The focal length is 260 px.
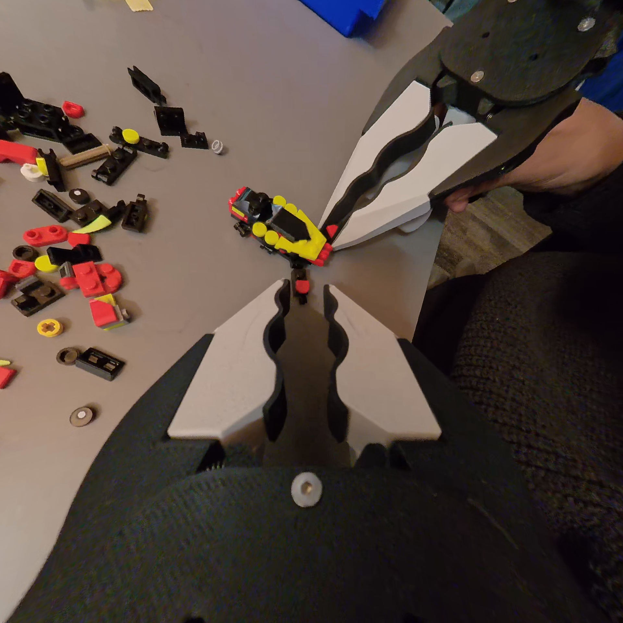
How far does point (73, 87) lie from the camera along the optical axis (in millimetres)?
153

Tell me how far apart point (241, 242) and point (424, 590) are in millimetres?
162

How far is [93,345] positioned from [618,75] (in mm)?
1688

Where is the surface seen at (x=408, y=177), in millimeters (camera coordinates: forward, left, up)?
(149, -55, 77)

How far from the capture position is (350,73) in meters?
0.26

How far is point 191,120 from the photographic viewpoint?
6.90 inches

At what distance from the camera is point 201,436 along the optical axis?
0.06m

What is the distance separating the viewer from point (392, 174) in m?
0.18

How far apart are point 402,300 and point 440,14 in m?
0.47

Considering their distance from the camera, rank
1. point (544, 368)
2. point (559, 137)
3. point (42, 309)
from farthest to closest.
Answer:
point (559, 137), point (544, 368), point (42, 309)

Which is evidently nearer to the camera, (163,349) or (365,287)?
(163,349)

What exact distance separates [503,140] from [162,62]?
0.22 metres

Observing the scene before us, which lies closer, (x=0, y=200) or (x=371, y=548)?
(x=371, y=548)

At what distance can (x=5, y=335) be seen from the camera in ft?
0.36

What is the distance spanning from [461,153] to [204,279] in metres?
0.15

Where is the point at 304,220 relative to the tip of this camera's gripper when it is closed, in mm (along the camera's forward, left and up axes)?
(6, 4, 40)

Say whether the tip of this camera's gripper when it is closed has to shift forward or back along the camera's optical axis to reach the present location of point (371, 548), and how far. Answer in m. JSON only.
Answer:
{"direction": "back", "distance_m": 0.110}

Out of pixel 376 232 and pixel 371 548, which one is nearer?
pixel 371 548

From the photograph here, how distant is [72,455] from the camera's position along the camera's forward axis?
0.353ft

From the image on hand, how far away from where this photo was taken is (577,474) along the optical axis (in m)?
0.11

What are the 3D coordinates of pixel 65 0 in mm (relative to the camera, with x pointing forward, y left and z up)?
(167, 157, 199)

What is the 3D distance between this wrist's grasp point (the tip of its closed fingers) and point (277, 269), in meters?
0.03

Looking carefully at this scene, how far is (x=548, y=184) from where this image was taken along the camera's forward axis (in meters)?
0.19

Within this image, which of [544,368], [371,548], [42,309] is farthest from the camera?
[544,368]

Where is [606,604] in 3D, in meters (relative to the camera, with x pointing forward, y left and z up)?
(0.087, -0.098, -0.097)

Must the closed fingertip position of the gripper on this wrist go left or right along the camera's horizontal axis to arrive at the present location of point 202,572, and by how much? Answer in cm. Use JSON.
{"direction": "left", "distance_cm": 1.7}
